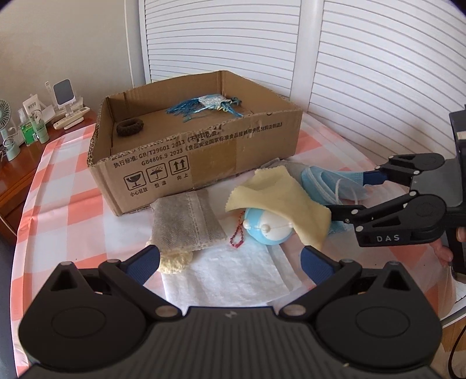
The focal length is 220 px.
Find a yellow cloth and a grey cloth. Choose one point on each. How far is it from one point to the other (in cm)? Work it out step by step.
Yellow cloth: at (272, 191), depth ~ 19.2 cm
Grey cloth: at (186, 224), depth ~ 19.4 cm
Difference in the image plane ~ 8.3 cm
Depth difference = 19.4 - 19.2 = 0.2 cm
Straight-line distance = sqrt(difference in the image plane**2 + depth difference**2) = sqrt(8.3**2 + 0.2**2) = 8.3 cm
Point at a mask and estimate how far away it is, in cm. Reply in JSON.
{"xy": [326, 186], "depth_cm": 22.1}
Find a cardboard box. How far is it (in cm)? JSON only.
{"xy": [174, 155], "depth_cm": 20.7}
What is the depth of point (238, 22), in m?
0.454
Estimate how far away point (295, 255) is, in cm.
19.6
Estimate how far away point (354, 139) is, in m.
0.417
